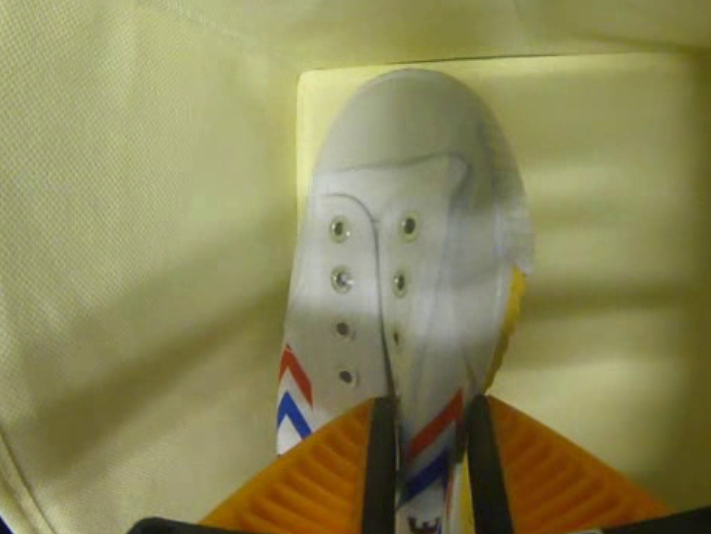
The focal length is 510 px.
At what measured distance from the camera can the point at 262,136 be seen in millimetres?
187

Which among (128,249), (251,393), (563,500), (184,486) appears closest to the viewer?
(563,500)

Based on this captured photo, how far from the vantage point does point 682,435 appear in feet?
0.592

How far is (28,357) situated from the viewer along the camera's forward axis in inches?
4.11

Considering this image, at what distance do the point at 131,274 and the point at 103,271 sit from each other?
1.1cm

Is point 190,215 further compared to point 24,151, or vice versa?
point 190,215

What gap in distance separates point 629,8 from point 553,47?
0.043 metres

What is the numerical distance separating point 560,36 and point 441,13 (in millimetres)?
46

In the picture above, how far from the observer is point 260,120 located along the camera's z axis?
0.603 ft

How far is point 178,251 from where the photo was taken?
155mm

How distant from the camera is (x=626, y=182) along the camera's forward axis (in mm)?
167

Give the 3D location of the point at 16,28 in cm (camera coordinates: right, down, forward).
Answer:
(-7.9, -5.6, 8.3)

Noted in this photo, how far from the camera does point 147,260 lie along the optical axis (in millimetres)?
142

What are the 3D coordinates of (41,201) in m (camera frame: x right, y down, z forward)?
(-0.076, -0.015, 0.105)

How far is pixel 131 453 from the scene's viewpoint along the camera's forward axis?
0.138 metres

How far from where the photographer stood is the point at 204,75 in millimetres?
149

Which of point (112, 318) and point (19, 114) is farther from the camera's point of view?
point (112, 318)

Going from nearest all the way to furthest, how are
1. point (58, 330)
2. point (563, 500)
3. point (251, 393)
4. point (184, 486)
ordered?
point (563, 500)
point (58, 330)
point (184, 486)
point (251, 393)

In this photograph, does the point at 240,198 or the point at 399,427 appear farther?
the point at 240,198

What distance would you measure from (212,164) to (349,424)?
103 mm

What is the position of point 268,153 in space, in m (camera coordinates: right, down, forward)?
(-0.035, -0.050, 0.193)

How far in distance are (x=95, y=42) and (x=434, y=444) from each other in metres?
0.151

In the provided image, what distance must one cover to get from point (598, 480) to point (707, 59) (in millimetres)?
169
